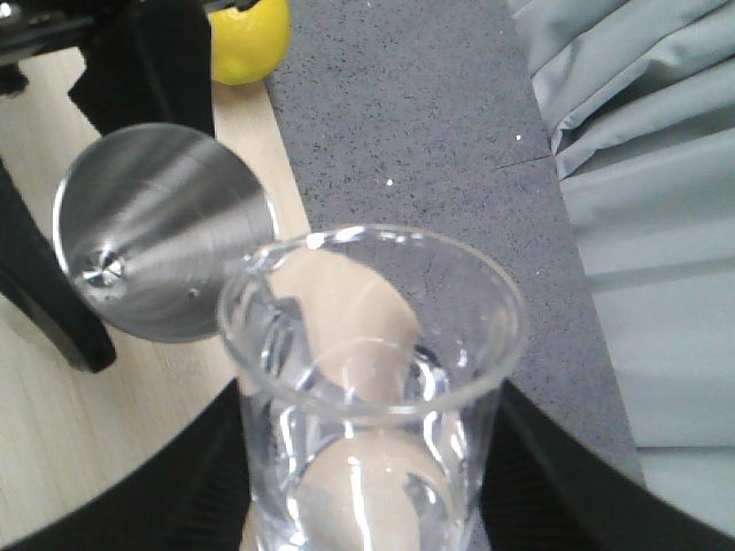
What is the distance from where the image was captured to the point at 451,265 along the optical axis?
5.17 inches

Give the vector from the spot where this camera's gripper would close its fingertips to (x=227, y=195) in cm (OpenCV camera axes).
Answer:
(-3.5, -4.8, 1.8)

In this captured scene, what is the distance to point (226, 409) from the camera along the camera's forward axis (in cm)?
9.8

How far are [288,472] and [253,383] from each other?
21 millimetres

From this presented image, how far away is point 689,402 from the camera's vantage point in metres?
0.549

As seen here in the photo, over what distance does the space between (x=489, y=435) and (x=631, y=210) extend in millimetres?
509

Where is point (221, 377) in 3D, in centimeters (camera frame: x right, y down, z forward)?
(-8.4, 6.3, 31.6)

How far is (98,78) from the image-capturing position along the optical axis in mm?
148

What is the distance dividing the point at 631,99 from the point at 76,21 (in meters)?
0.494

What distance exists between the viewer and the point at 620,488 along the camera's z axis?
2.94 inches

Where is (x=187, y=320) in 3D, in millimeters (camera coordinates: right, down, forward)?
(-40, 13, 124)

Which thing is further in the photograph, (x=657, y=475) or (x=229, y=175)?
(x=657, y=475)

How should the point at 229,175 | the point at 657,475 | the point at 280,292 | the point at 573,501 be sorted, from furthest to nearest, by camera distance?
1. the point at 657,475
2. the point at 229,175
3. the point at 280,292
4. the point at 573,501

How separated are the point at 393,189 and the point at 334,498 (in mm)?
372

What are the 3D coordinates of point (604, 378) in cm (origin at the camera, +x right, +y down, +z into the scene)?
(24.0, 11.8, 58.4)

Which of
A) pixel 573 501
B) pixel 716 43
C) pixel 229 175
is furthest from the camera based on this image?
pixel 716 43

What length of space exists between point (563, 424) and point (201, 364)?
0.363 m

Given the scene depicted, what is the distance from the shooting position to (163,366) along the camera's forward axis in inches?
11.72

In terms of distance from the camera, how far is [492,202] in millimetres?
518

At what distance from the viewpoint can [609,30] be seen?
51.4 centimetres

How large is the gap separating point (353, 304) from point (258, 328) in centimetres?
2.3

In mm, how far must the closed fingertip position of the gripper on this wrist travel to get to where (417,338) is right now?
19

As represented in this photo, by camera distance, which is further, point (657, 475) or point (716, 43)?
point (657, 475)

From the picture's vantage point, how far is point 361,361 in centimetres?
11.3

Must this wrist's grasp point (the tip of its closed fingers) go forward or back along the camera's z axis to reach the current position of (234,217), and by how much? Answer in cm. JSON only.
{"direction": "forward", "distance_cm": 2.0}

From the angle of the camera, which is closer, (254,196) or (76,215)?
(76,215)

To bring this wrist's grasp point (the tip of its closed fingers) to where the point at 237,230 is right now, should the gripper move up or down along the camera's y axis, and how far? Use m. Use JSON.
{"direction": "up", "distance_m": 0.040}
